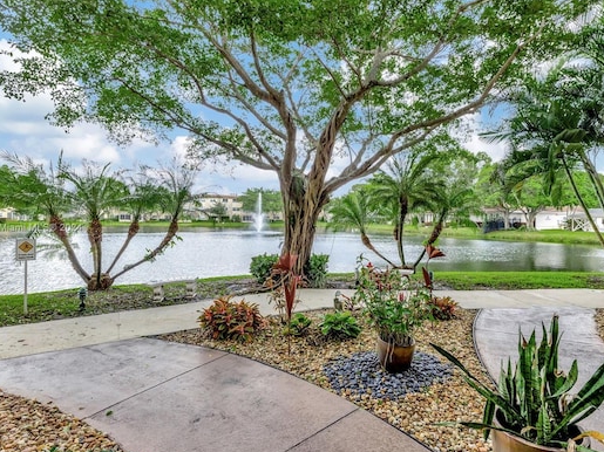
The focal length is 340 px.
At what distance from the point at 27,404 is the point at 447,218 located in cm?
940

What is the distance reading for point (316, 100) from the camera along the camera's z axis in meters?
8.35

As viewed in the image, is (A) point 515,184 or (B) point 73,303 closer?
(B) point 73,303

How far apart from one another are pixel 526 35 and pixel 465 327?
4434 mm

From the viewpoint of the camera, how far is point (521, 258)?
14689 millimetres

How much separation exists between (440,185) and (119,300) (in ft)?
25.9

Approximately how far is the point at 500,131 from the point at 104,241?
1582cm

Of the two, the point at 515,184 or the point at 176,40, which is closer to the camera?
the point at 176,40

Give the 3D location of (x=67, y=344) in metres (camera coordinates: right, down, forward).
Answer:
(-2.63, 1.34, 3.86)

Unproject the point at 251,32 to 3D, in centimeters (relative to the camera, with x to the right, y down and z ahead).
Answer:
(-67, -259, 457)

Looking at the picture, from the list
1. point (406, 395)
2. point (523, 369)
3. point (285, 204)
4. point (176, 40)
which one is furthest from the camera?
point (285, 204)

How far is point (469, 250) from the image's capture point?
722 inches

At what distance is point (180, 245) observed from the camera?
57.4 feet

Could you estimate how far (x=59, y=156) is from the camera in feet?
21.2

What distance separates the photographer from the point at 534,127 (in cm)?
753

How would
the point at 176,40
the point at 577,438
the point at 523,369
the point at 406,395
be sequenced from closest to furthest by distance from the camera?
1. the point at 577,438
2. the point at 523,369
3. the point at 406,395
4. the point at 176,40

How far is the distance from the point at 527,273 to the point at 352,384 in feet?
30.3

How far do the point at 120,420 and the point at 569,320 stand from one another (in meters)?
5.52

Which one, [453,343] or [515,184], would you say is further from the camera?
[515,184]

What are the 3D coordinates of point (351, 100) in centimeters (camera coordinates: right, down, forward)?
(84, -213, 576)

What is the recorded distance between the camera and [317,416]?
233cm

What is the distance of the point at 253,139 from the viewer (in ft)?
23.0

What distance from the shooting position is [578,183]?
22.6 meters
